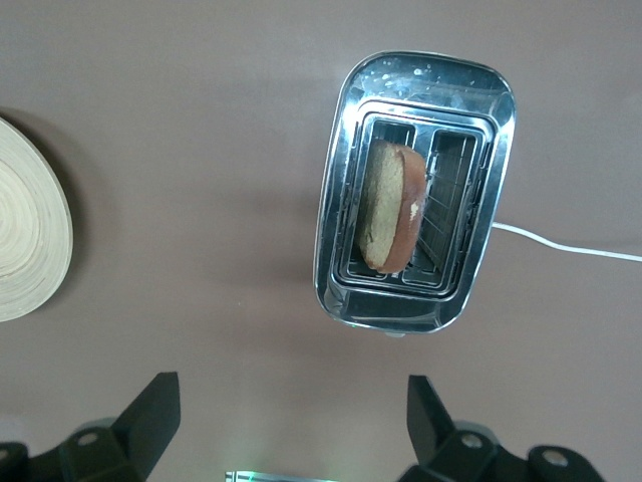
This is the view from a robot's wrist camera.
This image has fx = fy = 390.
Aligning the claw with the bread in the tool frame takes 6.7 centimetres right and 8.1 centimetres up.
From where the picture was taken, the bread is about 30.5 centimetres away.
